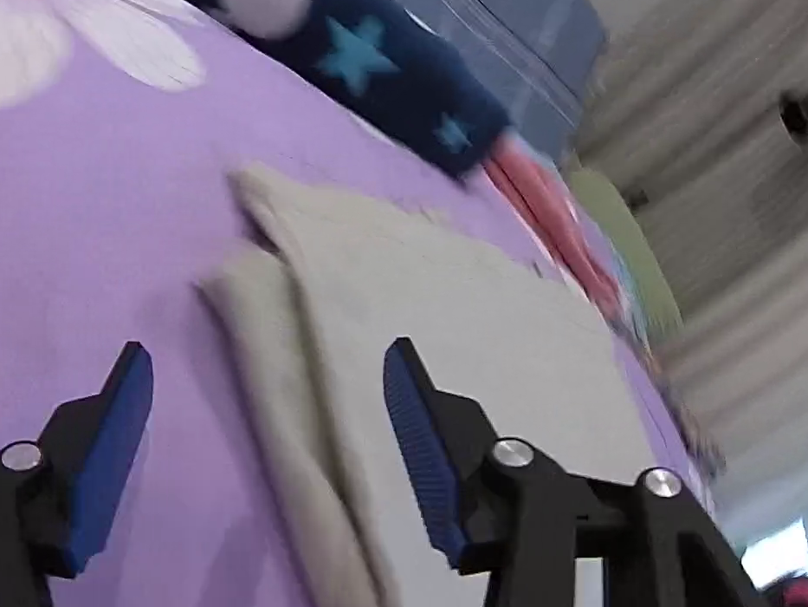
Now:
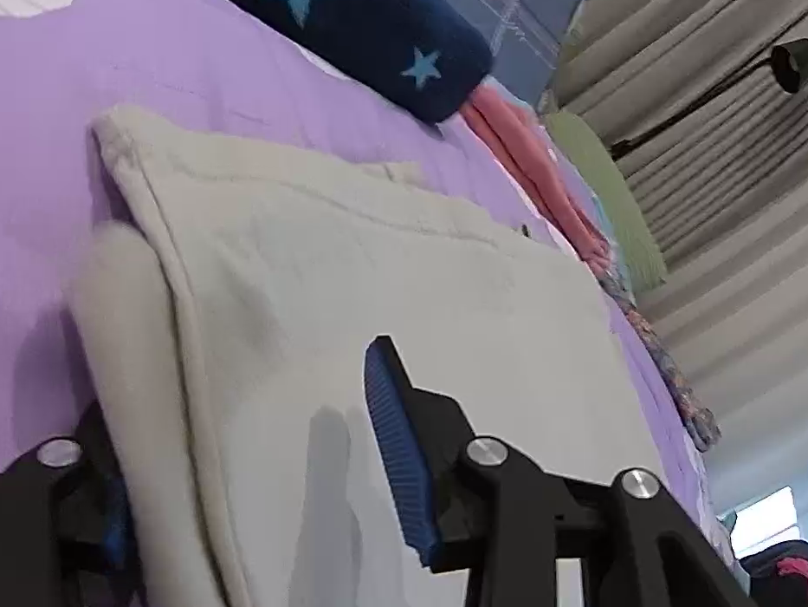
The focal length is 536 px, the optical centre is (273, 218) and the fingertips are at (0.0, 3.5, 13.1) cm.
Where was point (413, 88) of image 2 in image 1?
[445, 150]
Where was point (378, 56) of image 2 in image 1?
[417, 123]
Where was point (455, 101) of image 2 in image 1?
[477, 158]
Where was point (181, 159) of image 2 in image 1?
[293, 198]
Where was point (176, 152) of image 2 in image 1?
[290, 194]
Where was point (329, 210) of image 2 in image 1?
[396, 246]
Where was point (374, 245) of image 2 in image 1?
[425, 275]
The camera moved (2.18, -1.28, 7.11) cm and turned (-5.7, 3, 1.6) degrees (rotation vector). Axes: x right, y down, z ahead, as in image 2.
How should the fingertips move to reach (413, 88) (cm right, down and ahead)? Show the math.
Same point in image 1: (445, 150)
Lens distortion: small
Corrected for the turn = (445, 150) rotated by (5.7, -3, -1.6) degrees = (415, 92)
Disparity in y = 92 - 88 = 4 px, too small to triangulate
Depth ~ 32.3 cm
Right of the camera ~ 8.9 cm
Down from the camera ~ -8.2 cm
Offset = (right, down, depth) - fingertips = (8.9, -8.2, 32.3) - (0.0, 3.5, 13.1) = (8.9, -11.7, 19.2) cm
Between the fingers? no
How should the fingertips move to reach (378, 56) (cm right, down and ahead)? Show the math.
Same point in image 1: (417, 123)
Lens distortion: too large to triangulate
Depth ~ 31.0 cm
Right of the camera ~ 6.4 cm
Down from the camera ~ -9.8 cm
Offset = (right, down, depth) - fingertips = (6.4, -9.8, 31.0) - (0.0, 3.5, 13.1) = (6.4, -13.3, 17.9) cm
Between the fingers? no
